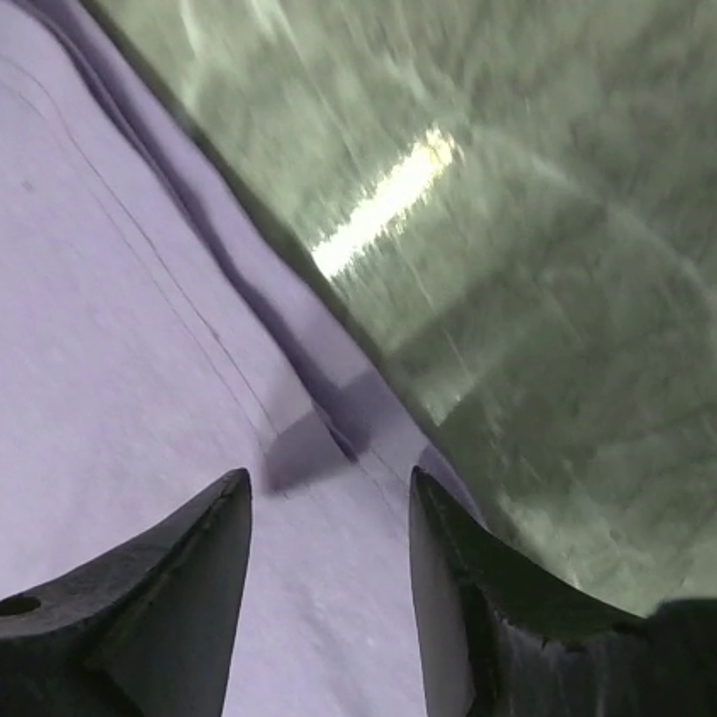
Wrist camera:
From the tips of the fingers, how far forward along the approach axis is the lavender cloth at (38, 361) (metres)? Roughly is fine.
0.05 m
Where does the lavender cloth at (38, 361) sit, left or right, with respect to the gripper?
left
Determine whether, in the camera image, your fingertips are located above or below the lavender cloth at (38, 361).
below
